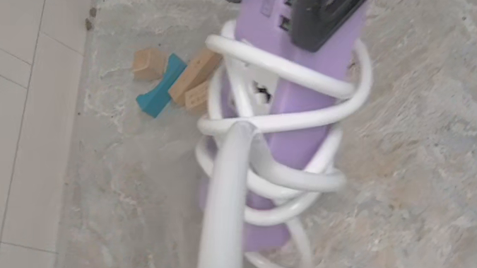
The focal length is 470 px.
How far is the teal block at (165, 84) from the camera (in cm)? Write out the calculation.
Physical span: about 7.6 cm
Opposite edges: (144, 111), (184, 61)
Span in pixels = sqrt((184 - 144)^2 + (111 - 61)^2) = 64 px
Depth = focal length * physical span / span in pixels = 470 * 7.6 / 64 = 55.8 cm
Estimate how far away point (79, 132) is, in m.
0.694
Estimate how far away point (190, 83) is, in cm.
57.1
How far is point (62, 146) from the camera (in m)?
0.708
